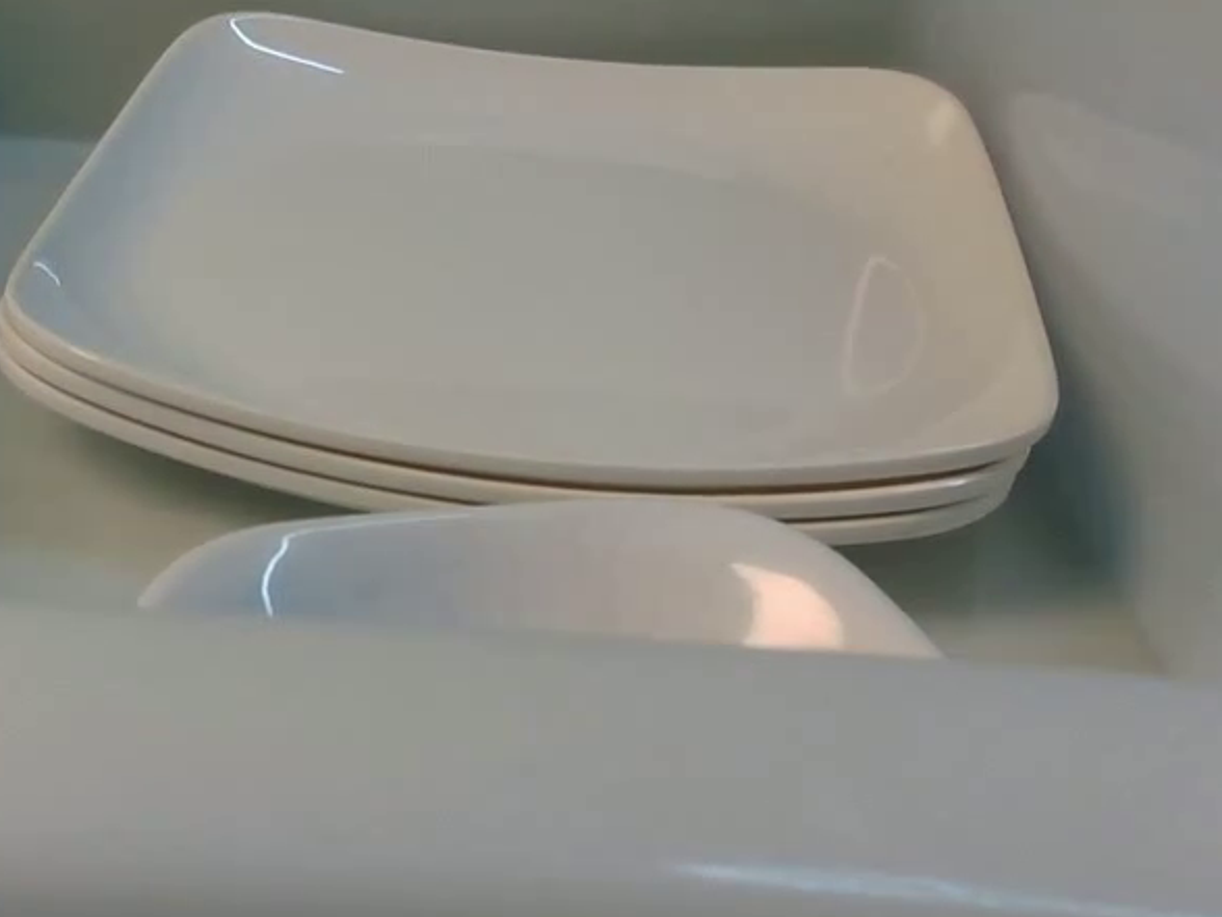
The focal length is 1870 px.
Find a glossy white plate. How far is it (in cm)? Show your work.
Position in the image: (424, 254)
Edges: (50, 216), (1033, 304)
Size in pixels = sqrt((1033 - 50)**2 + (304 - 216)**2) = 987 px
True size ~ 23.0 cm
Depth = focal length * true size / size in pixels = 1870 * 23.0 / 987 = 43.6 cm
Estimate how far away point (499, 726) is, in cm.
13.0
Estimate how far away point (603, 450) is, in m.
0.39
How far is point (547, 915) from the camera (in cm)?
12.0
